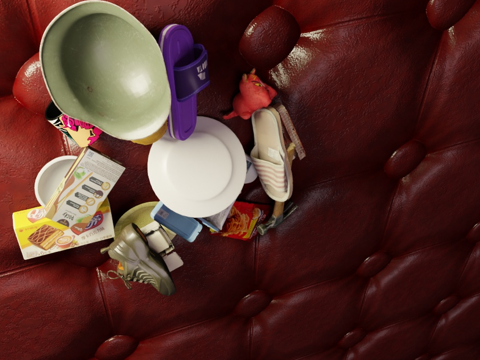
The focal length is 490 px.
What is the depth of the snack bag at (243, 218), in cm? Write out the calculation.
Edges: (210, 233), (270, 207)
Real span across the line of sight ≈ 19.2 cm
Apparent span = √((270 - 210)² + (233 - 207)²) = 65 px
Distance = focal length × real span / apparent span = 490 × 19.2 / 65 = 144.7 cm
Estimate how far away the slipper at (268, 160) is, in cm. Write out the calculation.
Edges: (260, 108), (280, 201)
Real span across the line of sight ≈ 23.8 cm
Apparent span = √((280 - 260)² + (201 - 108)²) = 95 px
Distance = focal length × real span / apparent span = 490 × 23.8 / 95 = 122.8 cm
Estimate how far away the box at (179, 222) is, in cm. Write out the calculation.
Edges: (154, 207), (198, 234)
Real span across the line of sight ≈ 13.5 cm
Apparent span = √((198 - 154)² + (234 - 207)²) = 52 px
Distance = focal length × real span / apparent span = 490 × 13.5 / 52 = 127.2 cm
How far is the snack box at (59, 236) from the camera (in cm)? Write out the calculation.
Edges: (15, 236), (111, 212)
Real span across the line of sight ≈ 24.2 cm
Apparent span = √((111 - 15)² + (236 - 212)²) = 99 px
Distance = focal length × real span / apparent span = 490 × 24.2 / 99 = 119.8 cm
